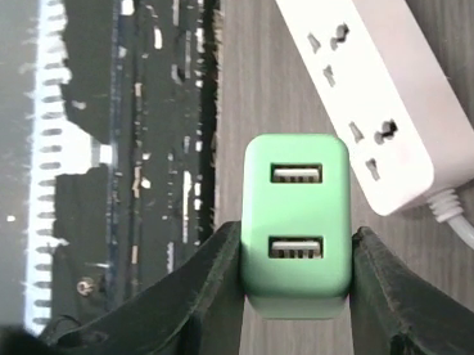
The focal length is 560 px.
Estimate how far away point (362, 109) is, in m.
0.246
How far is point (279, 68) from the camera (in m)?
0.308
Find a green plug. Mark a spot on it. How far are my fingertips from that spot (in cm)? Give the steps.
Where the fingertips would meet: pixel (295, 237), depth ≈ 14.9 cm
Green plug: pixel (296, 225), depth ≈ 12.6 cm
Forward = object depth - fingertip depth = 12.6 - 14.9 = -2.3 cm
Right of the fingertips ≈ 0.1 cm
Down from the fingertips ≈ -0.5 cm
Straight-line distance = √(forward² + right² + down²) = √((-2.3)² + 0.1² + (-0.5)²) = 2.4 cm
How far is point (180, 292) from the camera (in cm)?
9.6
